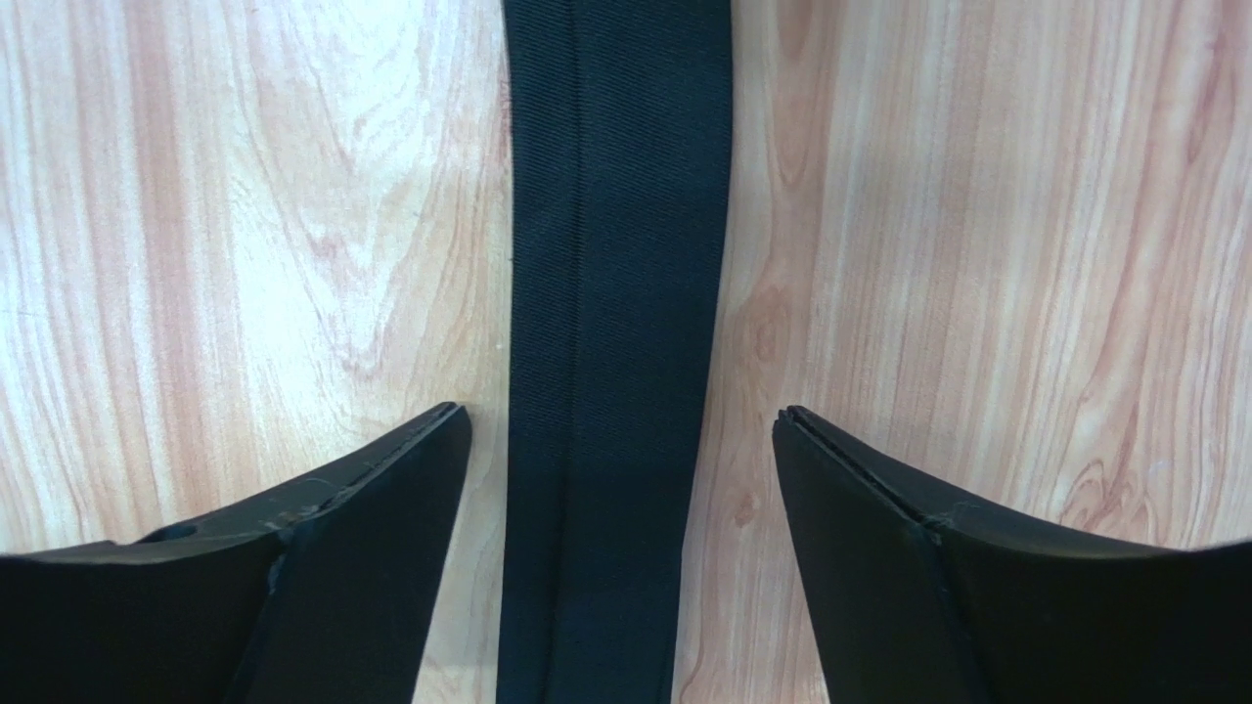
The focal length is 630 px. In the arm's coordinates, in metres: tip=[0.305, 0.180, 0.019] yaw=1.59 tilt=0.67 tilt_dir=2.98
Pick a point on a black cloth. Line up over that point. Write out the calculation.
Black cloth: at (619, 62)
Spot straight below the gripper: (613, 415)
Gap right in the image ≈ 0.002 m
Gap up in the image ≈ 0.080 m
Image right, in the arm's axes = (cos(yaw), sin(yaw)) = (cos(1.59), sin(1.59)) = (-0.019, 1.000)
Image up, in the arm's axes = (-sin(yaw), cos(yaw)) = (-1.000, -0.019)
Move = gap right · image right + gap up · image up = 0.002 · (-0.019, 1.000) + 0.080 · (-1.000, -0.019) = (-0.080, 0.000) m
New position = tip + move = (0.305, 0.180) + (-0.080, 0.000) = (0.225, 0.180) m
Length of the move = √((-0.080)² + 0.000²) = 0.080 m
Already lined up (within 0.02 m)? 0.080 ≥ 0.02, so no
